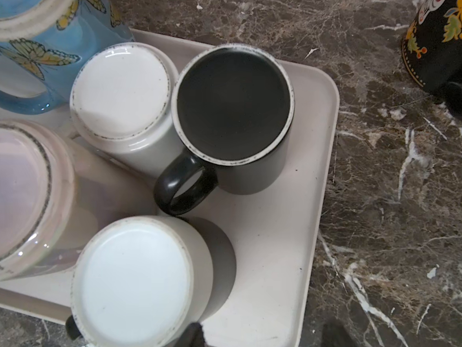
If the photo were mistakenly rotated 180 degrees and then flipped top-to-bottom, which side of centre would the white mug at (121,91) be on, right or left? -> right
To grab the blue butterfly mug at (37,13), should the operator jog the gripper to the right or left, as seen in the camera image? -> left
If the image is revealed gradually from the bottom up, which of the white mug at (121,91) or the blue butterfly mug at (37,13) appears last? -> the blue butterfly mug
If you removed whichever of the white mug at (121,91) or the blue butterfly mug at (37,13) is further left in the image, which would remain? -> the white mug
